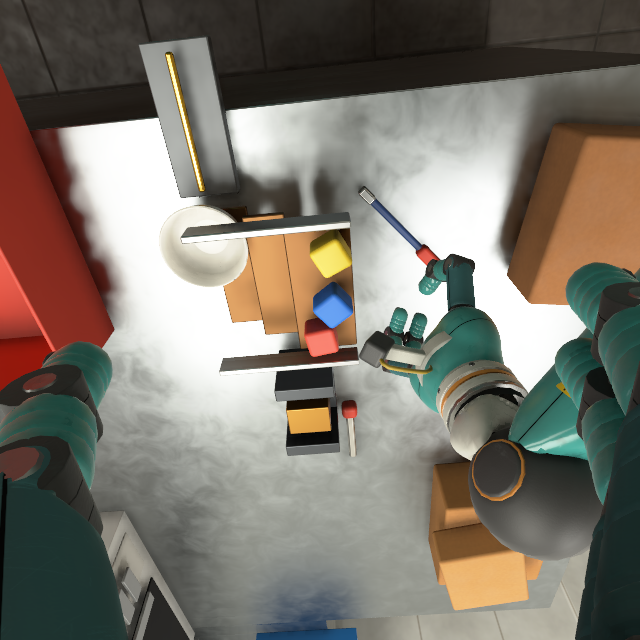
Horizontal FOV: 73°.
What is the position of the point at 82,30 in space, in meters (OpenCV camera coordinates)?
(-0.630, -0.768, 1.152)

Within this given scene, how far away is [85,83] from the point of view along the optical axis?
1.220 meters

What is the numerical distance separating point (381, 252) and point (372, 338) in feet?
0.941

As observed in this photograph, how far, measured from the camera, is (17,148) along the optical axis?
47.7cm

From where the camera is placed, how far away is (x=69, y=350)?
0.122 meters

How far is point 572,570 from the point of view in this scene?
180.3 cm

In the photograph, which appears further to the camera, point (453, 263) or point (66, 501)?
point (453, 263)

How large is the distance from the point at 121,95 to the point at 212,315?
647 millimetres

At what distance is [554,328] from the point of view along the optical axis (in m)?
0.660

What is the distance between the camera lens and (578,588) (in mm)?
1745

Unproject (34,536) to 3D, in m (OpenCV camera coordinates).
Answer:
(-0.041, 0.031, 0.063)

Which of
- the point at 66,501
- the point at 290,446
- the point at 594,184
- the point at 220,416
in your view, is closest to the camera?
the point at 66,501

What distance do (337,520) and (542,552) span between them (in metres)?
0.775

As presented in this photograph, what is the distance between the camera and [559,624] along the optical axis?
5.411 feet

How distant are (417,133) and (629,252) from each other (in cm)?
28.3

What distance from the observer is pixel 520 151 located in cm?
51.9

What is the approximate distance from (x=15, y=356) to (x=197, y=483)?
1.344 ft

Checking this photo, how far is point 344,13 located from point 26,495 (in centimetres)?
135.8

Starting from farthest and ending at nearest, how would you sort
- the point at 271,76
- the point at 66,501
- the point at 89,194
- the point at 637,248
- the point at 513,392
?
the point at 271,76
the point at 89,194
the point at 637,248
the point at 513,392
the point at 66,501

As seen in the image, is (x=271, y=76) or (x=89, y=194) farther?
(x=271, y=76)

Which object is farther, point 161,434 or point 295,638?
point 295,638

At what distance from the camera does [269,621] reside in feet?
3.879

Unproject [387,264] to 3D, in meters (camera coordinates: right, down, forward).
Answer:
(0.093, -0.076, 0.598)
